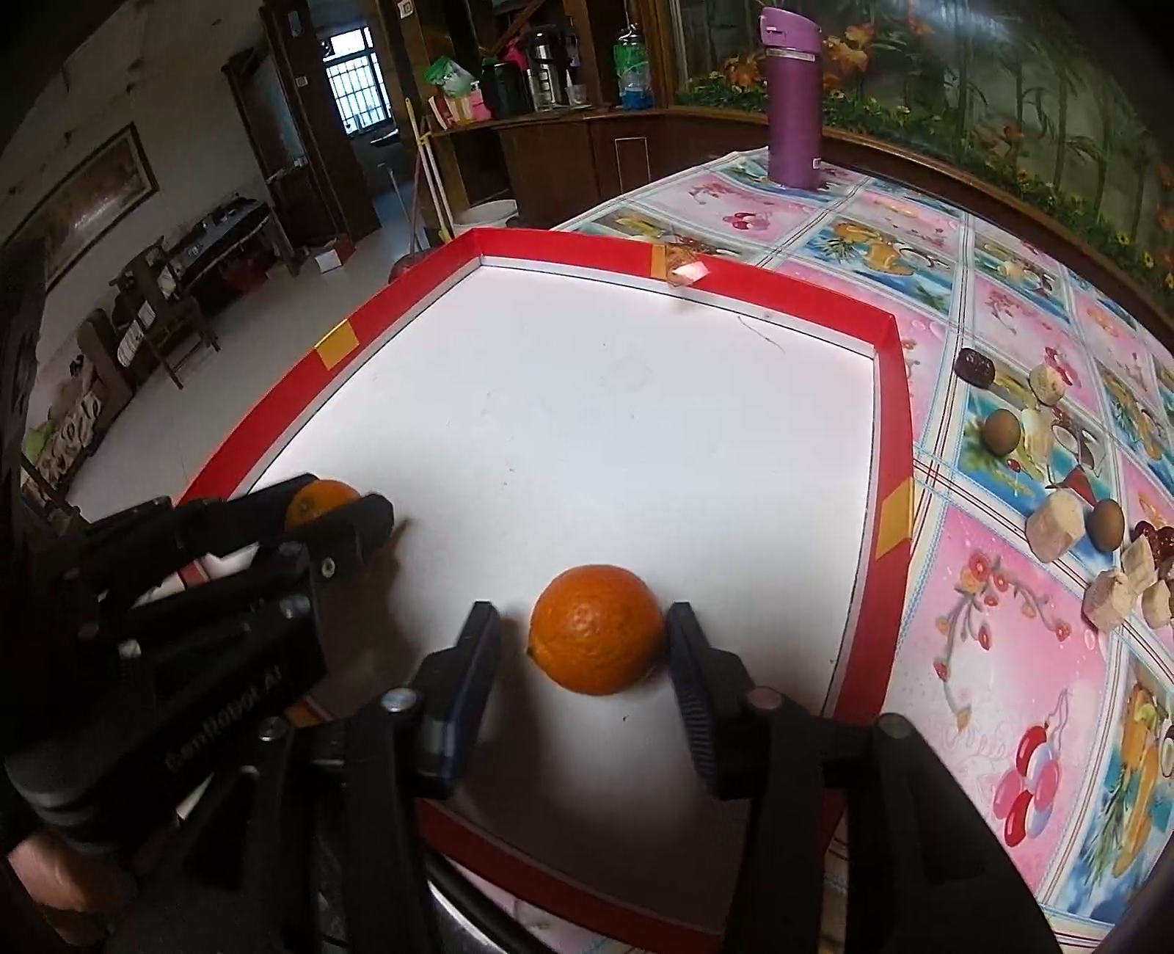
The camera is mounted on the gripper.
Operator: Does the orange at (596, 627) fit in 20 millimeters of space side to side?
1: Yes 2: No
Robot: 2
Operator: distance camera the orange at (596, 627)
1: 101 millimeters 2: 199 millimeters 3: 51 millimeters
Robot: 1
